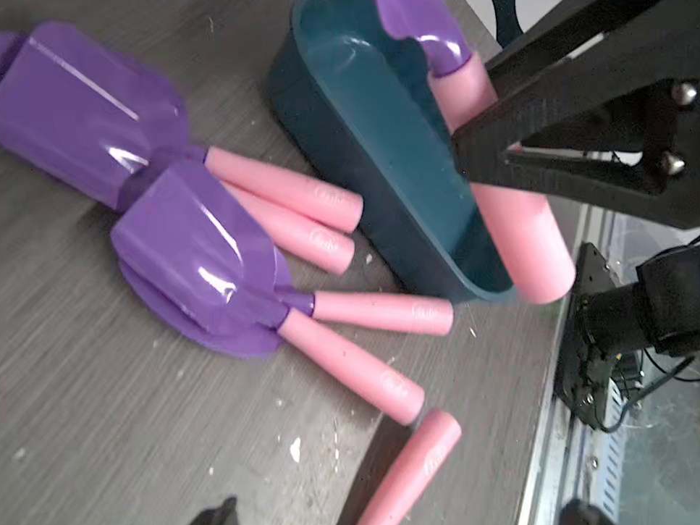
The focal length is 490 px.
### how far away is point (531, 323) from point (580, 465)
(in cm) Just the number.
12.8

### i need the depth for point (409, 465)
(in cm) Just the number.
29.7

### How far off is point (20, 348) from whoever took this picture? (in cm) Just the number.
23.2

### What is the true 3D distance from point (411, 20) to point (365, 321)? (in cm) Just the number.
20.9

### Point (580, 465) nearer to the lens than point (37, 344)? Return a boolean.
false

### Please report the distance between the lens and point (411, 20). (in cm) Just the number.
13.9

